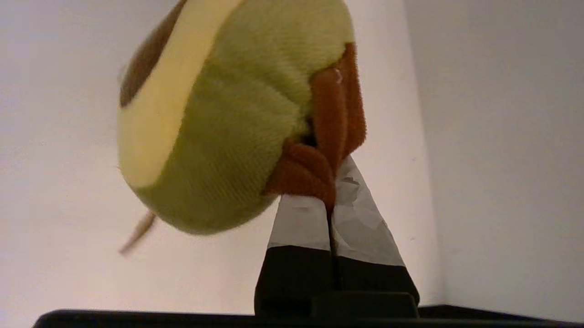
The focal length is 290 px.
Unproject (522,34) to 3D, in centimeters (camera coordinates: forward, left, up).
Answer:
(31.8, -25.1, 14.5)

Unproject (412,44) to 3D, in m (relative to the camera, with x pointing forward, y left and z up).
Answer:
(0.452, -0.183, 0.189)

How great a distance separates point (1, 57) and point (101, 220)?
146 mm

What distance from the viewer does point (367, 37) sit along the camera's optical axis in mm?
424

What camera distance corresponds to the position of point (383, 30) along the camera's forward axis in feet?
1.444

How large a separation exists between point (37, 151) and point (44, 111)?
32 mm

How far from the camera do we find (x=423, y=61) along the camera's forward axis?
43.4 centimetres

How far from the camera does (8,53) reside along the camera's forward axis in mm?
223

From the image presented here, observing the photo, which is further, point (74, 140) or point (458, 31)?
point (458, 31)

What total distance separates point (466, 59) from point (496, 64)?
4.2cm

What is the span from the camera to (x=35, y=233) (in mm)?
211

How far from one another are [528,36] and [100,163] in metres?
0.438

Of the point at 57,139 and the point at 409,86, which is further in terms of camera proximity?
the point at 409,86

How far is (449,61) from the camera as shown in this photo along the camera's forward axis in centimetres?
39.8

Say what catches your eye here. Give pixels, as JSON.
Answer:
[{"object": "avocado", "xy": [228, 114]}]

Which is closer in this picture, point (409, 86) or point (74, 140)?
point (74, 140)

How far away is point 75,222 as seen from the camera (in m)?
0.220

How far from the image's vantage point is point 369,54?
1.370 feet
